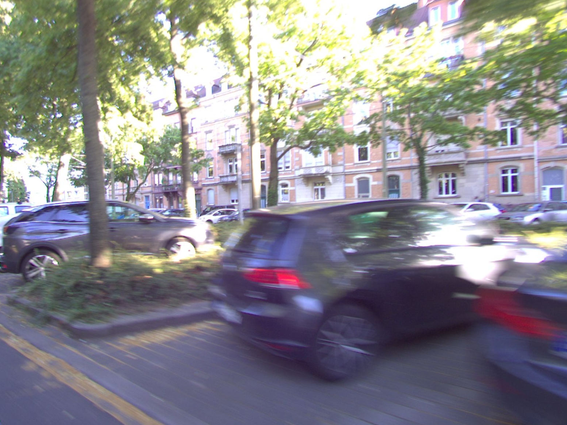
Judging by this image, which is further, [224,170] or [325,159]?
[224,170]

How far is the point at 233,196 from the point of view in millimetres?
47047

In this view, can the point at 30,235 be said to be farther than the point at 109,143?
No

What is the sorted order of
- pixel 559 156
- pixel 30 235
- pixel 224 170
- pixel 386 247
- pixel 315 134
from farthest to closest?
1. pixel 224 170
2. pixel 559 156
3. pixel 315 134
4. pixel 30 235
5. pixel 386 247

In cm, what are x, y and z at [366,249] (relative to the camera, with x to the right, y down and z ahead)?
(68, 29, 310)

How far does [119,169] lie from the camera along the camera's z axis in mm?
35115

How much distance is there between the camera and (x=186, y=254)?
6.85m

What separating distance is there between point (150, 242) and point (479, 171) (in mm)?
30791

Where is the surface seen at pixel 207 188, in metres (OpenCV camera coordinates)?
(-10.48, -3.20, 49.64)

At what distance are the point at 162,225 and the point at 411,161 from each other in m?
30.8

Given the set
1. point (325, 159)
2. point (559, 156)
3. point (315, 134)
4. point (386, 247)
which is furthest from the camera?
point (325, 159)

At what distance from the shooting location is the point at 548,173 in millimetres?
29431

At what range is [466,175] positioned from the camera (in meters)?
32.0

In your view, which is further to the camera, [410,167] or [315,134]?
[410,167]

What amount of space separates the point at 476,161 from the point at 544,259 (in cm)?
3291

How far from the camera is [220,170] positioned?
47903 millimetres

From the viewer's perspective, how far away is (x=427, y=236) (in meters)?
3.48

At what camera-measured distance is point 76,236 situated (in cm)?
689

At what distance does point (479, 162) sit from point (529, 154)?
10.6ft

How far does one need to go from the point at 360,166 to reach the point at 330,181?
11.2ft

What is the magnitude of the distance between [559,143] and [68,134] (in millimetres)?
32502

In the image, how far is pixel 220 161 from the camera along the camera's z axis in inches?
1887

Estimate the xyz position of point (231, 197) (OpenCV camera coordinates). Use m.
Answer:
(-6.80, -1.90, 47.36)
